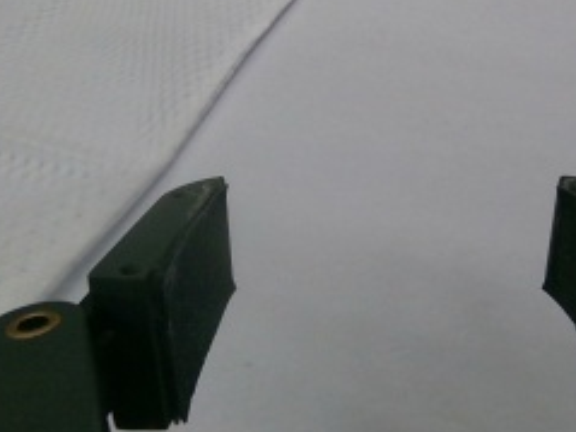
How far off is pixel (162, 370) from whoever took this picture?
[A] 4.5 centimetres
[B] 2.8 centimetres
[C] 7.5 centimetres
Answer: C
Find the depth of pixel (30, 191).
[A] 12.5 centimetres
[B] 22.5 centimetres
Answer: B
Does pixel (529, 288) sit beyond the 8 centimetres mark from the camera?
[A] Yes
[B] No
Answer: A
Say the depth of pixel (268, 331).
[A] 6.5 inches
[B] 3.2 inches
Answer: A
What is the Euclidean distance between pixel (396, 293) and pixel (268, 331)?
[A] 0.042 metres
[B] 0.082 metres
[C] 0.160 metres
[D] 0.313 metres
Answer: A
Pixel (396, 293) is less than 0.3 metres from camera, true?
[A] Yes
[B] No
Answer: A
